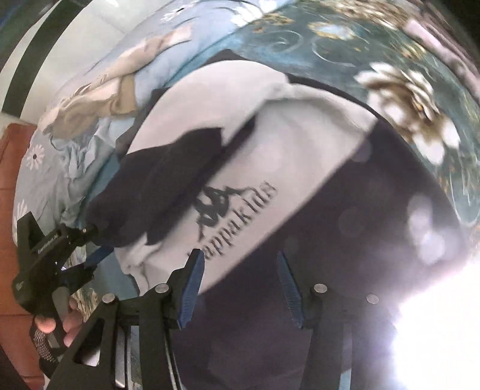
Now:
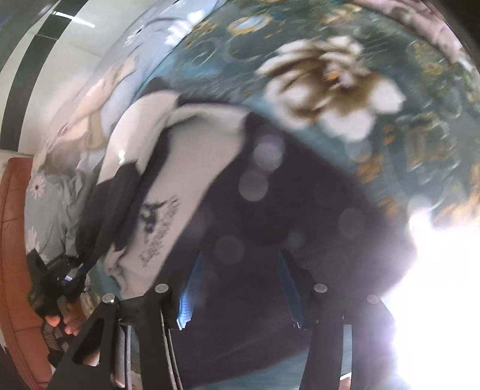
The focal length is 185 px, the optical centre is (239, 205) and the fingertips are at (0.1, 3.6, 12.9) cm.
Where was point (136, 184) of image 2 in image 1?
[209, 158]
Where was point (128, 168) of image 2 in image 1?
[204, 135]
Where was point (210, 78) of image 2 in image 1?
[301, 69]
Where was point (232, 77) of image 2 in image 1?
[328, 76]
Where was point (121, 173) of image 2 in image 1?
[188, 140]
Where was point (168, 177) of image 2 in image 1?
[253, 159]
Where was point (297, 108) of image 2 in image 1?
[398, 124]
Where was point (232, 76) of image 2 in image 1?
[327, 74]
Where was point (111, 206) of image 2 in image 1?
[162, 181]
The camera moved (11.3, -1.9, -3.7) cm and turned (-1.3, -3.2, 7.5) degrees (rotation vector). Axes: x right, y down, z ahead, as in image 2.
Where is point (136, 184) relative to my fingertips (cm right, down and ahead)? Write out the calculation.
Match in image 1: (209, 158)
Lens distortion: too large to triangulate
Depth by eye ≈ 25.0 cm
Right of the camera ≈ -15.7 cm
Down from the camera ≈ -3.2 cm
Offset = (right, down, depth) − fingertips = (-15.7, -3.2, 25.0) − (0.1, 3.6, 12.9) = (-15.8, -6.8, 12.1) cm
Between the fingers? no
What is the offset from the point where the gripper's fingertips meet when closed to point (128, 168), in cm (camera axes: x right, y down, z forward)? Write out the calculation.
Match in image 1: (204, 135)
Lens distortion: too large to triangulate
Depth by eye ≈ 23.2 cm
Right of the camera ≈ -16.2 cm
Down from the camera ≈ -5.4 cm
Offset = (right, down, depth) − fingertips = (-16.2, -5.4, 23.2) − (0.1, 3.6, 12.9) = (-16.3, -9.0, 10.3) cm
Between the fingers? no
